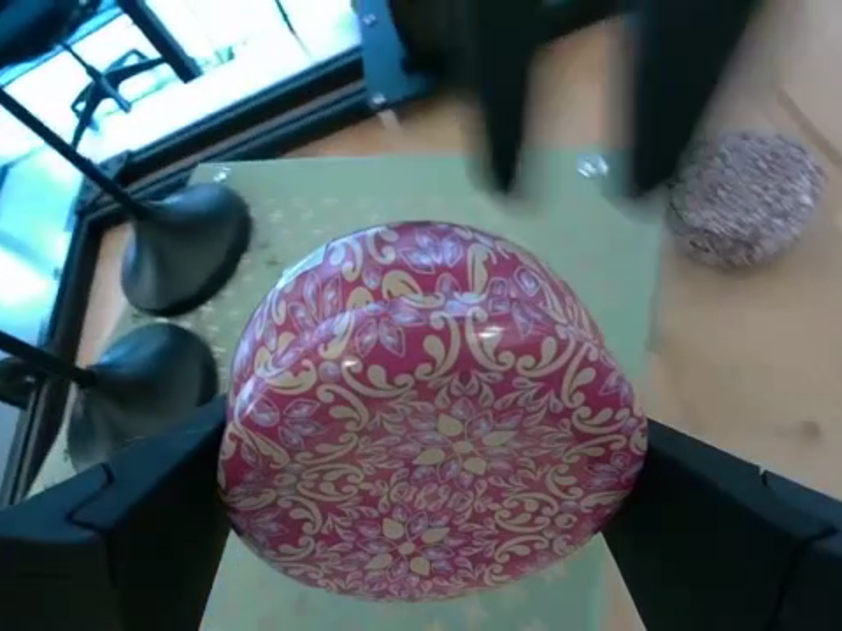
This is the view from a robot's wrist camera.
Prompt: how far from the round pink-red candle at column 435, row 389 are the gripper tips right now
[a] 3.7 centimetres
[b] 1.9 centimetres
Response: a

